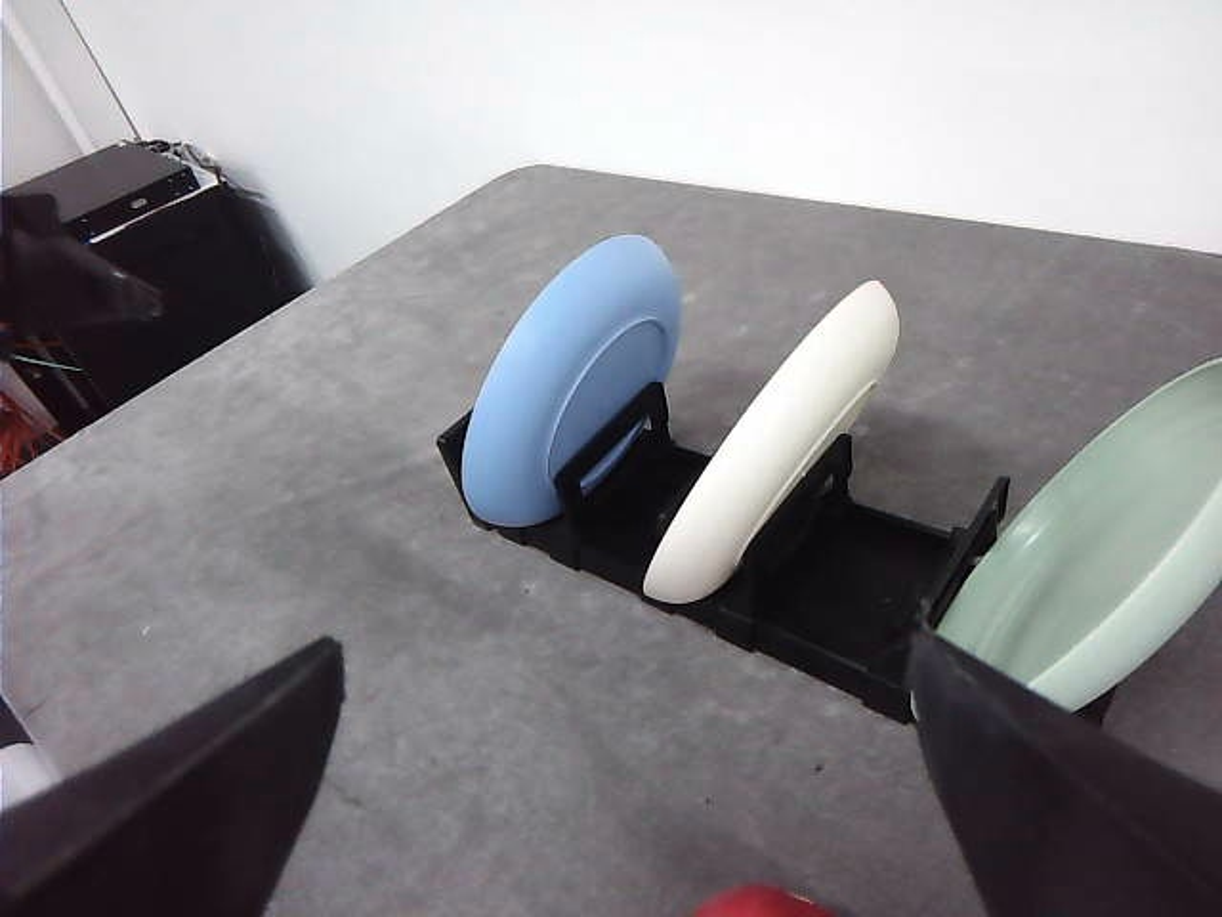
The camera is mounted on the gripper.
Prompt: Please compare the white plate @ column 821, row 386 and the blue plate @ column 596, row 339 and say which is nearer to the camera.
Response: Should be the white plate.

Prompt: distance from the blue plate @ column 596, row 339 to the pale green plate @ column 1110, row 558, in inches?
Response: I get 11.0 inches.

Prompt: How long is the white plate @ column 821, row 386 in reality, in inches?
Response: Probably 6.9 inches.

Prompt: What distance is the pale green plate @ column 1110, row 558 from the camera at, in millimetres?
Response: I'd estimate 414 millimetres.

